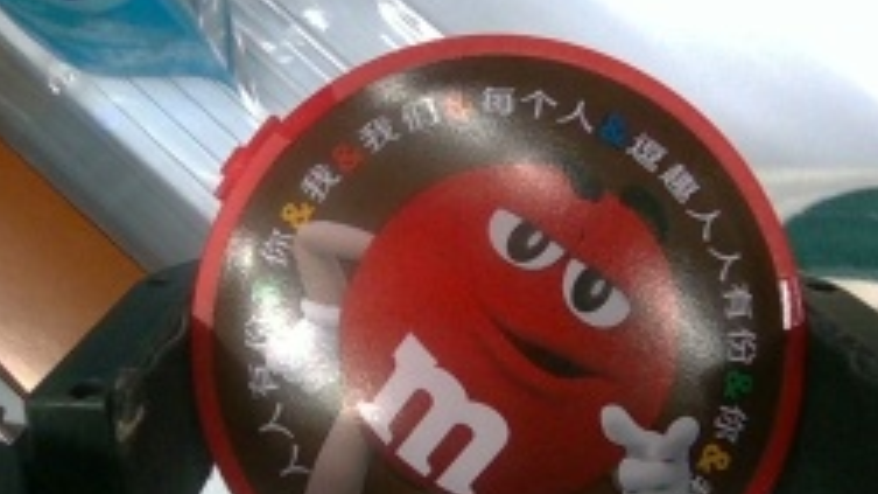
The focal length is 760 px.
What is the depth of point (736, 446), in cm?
8.4
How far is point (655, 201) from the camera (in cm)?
8.2
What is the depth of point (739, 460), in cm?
8.4
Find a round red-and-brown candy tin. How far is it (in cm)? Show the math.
Pixel: (501, 345)
Endpoints: (194, 341), (802, 341)
Size in the image = 802 - 194 = 608 px
Actual size ~ 6.7 cm
Depth = focal length * actual size / size in the image = 760 * 6.7 / 608 = 8.4 cm
